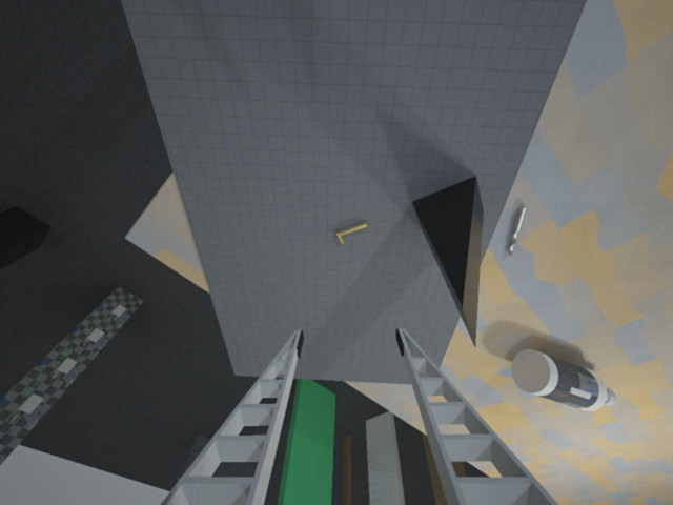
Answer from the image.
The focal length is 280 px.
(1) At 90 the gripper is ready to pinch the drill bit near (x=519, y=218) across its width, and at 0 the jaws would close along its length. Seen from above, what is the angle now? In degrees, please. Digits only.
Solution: 86
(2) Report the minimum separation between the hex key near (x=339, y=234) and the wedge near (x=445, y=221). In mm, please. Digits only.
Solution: 58
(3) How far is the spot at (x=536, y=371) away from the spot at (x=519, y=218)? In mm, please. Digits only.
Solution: 264
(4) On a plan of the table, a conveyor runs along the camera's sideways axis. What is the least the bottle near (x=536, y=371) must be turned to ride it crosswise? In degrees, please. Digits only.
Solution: 70
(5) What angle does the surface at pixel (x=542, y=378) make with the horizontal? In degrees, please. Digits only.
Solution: 90
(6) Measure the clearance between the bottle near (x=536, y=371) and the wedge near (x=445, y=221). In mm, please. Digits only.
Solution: 273
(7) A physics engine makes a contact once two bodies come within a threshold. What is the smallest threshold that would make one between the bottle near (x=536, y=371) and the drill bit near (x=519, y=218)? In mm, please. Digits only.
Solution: 196
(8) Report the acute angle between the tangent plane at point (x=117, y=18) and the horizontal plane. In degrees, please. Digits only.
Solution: 0
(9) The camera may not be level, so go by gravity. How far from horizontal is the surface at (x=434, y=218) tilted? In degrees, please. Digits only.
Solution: 90
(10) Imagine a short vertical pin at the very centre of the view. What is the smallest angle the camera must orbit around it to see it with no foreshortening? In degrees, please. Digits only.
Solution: 56
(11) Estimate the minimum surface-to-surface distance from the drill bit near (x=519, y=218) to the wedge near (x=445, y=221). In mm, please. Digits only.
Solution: 40
